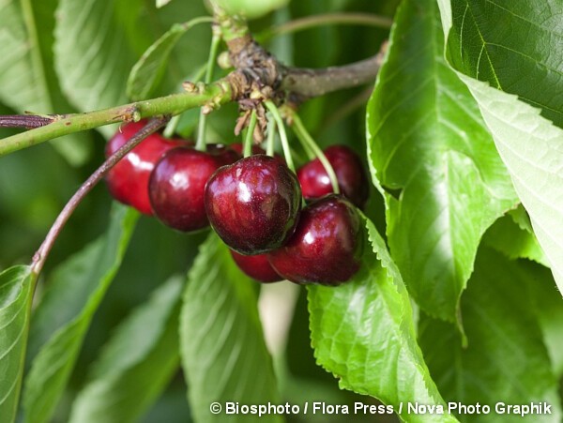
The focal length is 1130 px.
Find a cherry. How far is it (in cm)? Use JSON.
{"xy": [253, 203], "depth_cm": 26.6}
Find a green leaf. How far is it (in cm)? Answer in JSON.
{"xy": [156, 61], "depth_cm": 33.5}
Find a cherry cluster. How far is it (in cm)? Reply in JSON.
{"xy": [251, 203], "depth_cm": 26.6}
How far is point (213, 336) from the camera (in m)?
0.367
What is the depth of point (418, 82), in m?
0.312
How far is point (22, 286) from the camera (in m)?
0.280
